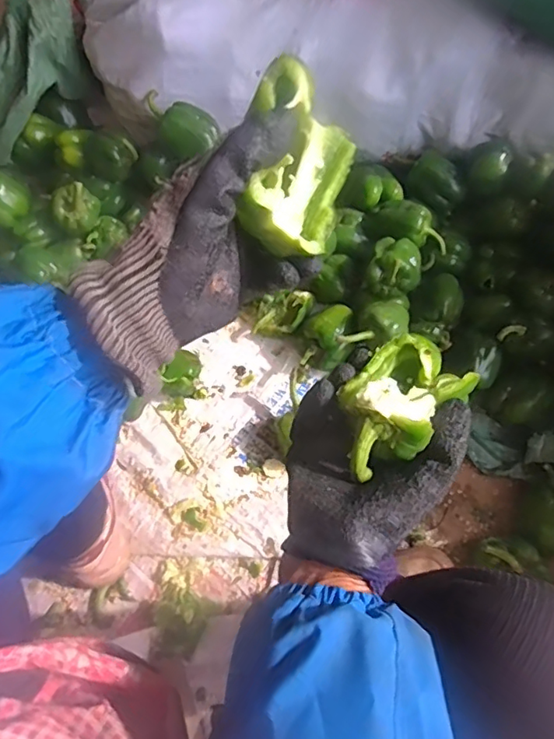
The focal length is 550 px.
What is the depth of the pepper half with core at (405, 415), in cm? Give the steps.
Edge pixels: (468, 372), (366, 481)
Actual size: about 9.6 cm
Size in the image = sqrt((468 - 366)^2 + (481 - 372)^2) = 149 px
Depth = focal length * actual size / size in the image = 550 * 9.6 / 149 = 35.4 cm
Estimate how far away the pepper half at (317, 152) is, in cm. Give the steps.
Edge pixels: (300, 61), (273, 254)
Actual size: about 10.3 cm
Size in the image = sqrt((300 - 273)^2 + (254 - 61)^2) = 195 px
Depth = focal length * actual size / size in the image = 550 * 10.3 / 195 = 29.1 cm
